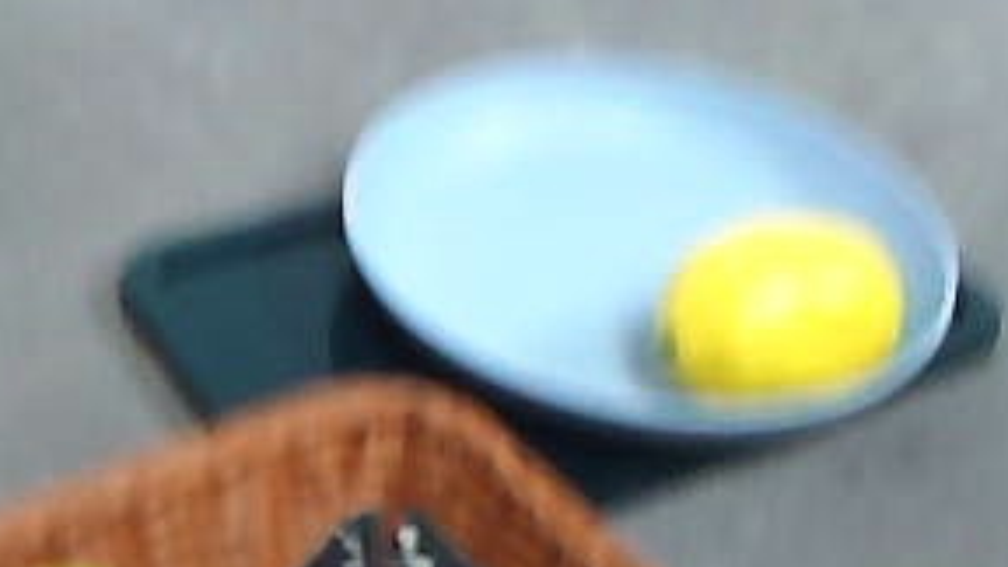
Query: width check, the lemon at (785, 299) vs 20 centimetres: is it wider
(yes/no)
Result: no
Query: Is the basket nearer to the camera than the light-blue plate, or the other way round?
Result: The basket is in front.
